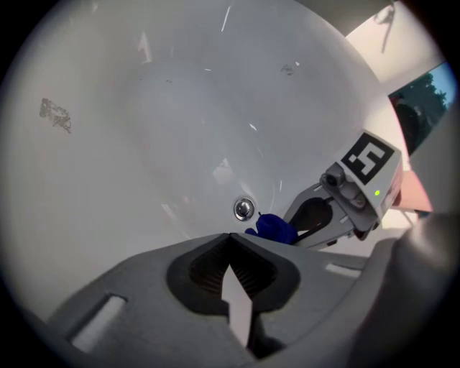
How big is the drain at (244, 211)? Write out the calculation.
True size ≈ 6.9 cm
Endpoints: (244, 198), (244, 221)
Size in pixels = 221 − 198 = 23 px
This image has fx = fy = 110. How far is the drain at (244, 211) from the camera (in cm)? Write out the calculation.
Distance = focal length × true size / size in pixels = 110 × 6.9 / 23 = 33.0 cm
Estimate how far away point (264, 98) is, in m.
0.308
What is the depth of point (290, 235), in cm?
12.3
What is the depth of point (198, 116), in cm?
30.9
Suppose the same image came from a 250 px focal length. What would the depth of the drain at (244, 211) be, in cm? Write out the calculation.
Distance = focal length × true size / size in pixels = 250 × 6.9 / 23 = 75.0 cm
